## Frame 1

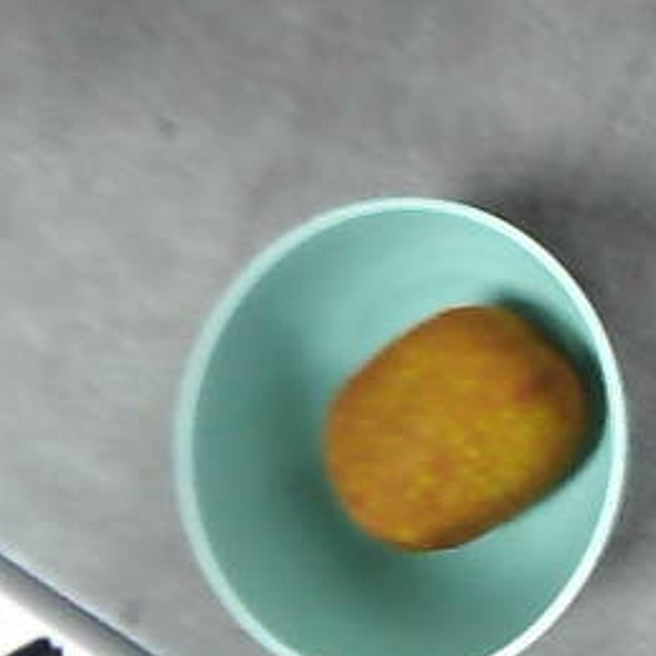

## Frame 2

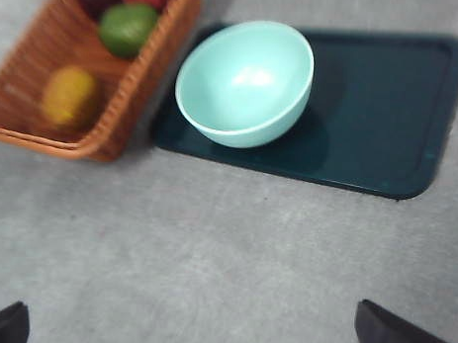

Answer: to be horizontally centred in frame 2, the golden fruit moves right.
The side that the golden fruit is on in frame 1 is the right.
